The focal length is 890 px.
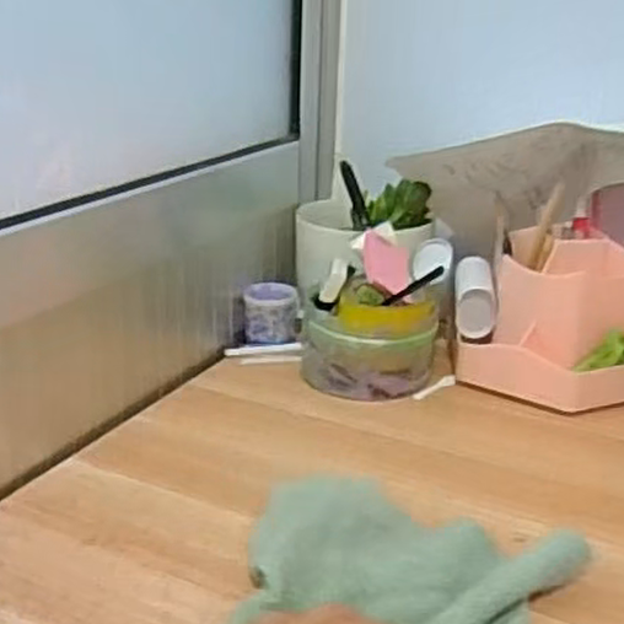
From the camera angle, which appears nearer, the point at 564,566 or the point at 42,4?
the point at 564,566

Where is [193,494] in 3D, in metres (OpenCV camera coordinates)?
(-0.082, 0.127, 0.603)

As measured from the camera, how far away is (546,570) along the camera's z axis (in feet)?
1.607

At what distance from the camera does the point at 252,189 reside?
3.221 feet

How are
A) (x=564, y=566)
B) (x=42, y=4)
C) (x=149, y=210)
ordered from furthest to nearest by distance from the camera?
(x=149, y=210)
(x=42, y=4)
(x=564, y=566)

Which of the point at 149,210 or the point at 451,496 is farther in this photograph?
the point at 149,210

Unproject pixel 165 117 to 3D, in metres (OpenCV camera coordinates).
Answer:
(-0.119, -0.155, 0.717)

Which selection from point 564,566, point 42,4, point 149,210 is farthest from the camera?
point 149,210

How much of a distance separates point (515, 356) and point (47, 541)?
394 millimetres

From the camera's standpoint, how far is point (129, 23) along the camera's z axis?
0.664m

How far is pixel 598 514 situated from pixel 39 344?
1.309ft

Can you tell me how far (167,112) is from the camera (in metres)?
0.720

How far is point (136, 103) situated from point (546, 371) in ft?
1.251

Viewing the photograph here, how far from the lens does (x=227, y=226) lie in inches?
34.38

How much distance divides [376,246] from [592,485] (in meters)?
0.270

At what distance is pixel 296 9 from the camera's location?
0.864 meters

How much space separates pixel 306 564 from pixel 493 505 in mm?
159

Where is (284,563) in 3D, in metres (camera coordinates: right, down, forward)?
(-0.016, 0.142, 0.491)

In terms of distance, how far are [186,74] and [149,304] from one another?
0.630 ft

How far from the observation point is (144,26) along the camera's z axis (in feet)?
2.232

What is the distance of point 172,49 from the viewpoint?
717 mm

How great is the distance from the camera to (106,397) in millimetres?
688
